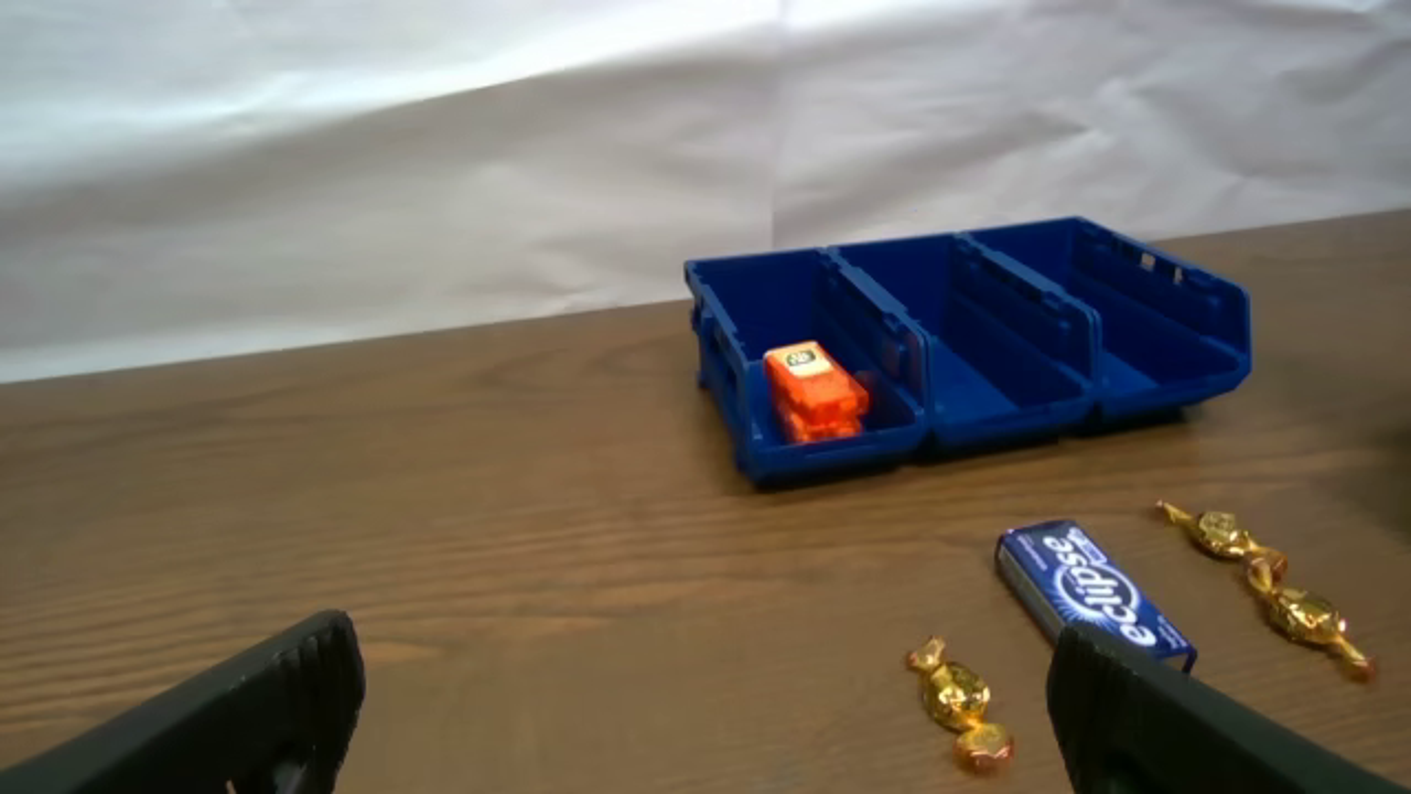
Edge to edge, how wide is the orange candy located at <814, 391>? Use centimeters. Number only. 4.8
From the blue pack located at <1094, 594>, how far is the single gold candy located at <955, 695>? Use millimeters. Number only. 77
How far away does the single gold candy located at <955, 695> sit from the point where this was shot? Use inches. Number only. 10.6
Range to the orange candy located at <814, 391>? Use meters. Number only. 0.399
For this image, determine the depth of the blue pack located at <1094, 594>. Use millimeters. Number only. 292
